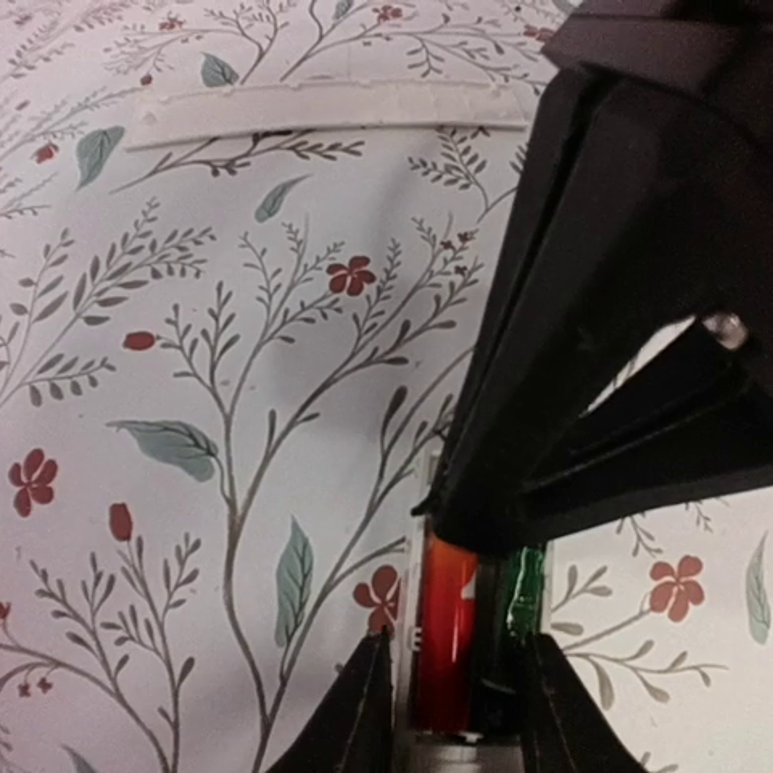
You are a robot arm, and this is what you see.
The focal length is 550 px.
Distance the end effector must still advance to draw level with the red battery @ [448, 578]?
0.011 meters
